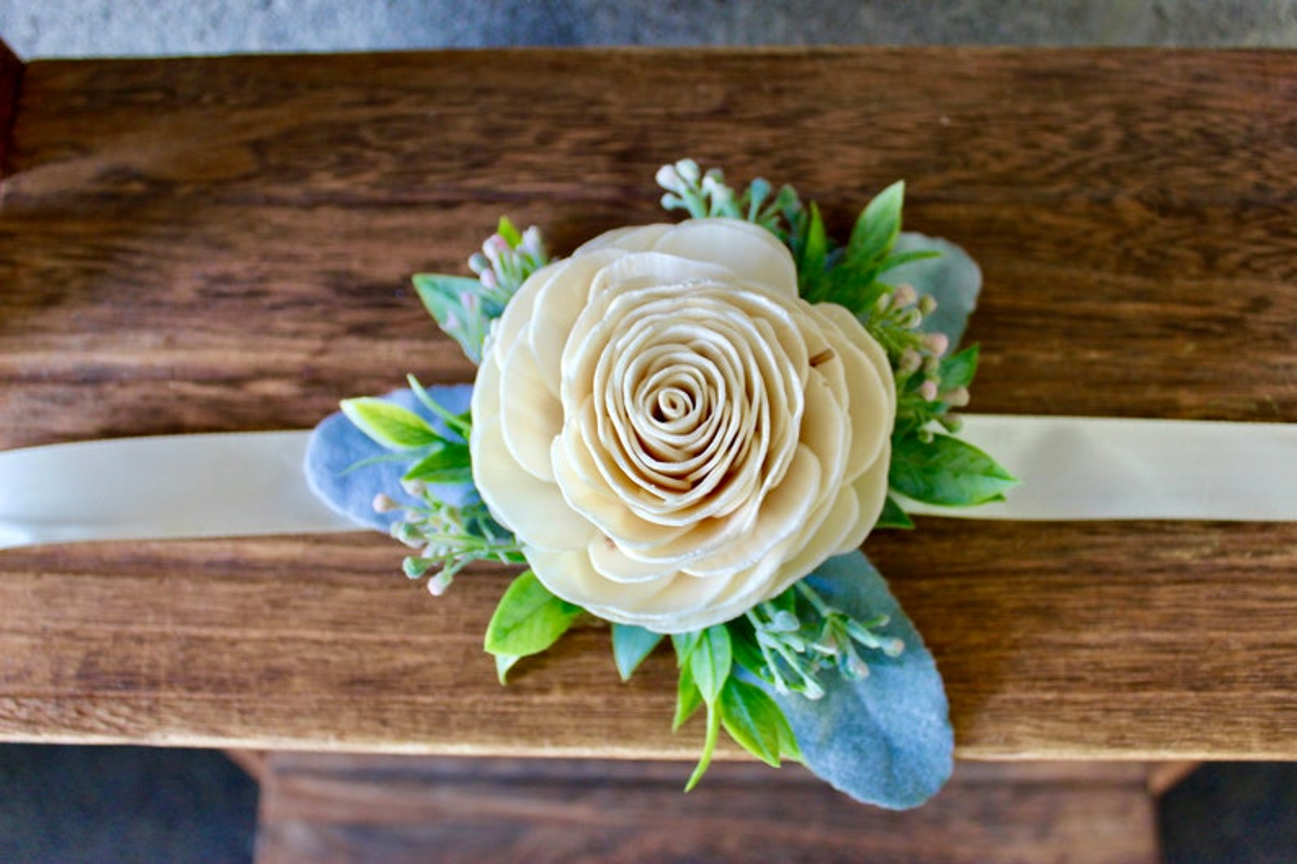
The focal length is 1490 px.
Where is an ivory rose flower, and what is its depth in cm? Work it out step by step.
Pixel: (680, 425)
Endpoints: (474, 409), (889, 441)
Size in the image = √((889 - 474)² + (441 - 409)²) = 416 px
True size ≈ 6.0 cm
Depth = focal length · true size / size in the image = 1490 · 6.0 / 416 = 21.5 cm
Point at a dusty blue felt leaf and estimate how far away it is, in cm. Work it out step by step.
Pixel: (876, 709)
Endpoints: (850, 552), (892, 807)
Size in the image = √((892 - 850)² + (807 - 552)²) = 258 px
True size ≈ 4.6 cm
Depth = focal length · true size / size in the image = 1490 · 4.6 / 258 = 26.6 cm
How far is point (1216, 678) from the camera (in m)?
0.280
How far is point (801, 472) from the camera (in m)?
0.213
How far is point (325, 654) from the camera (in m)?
0.283
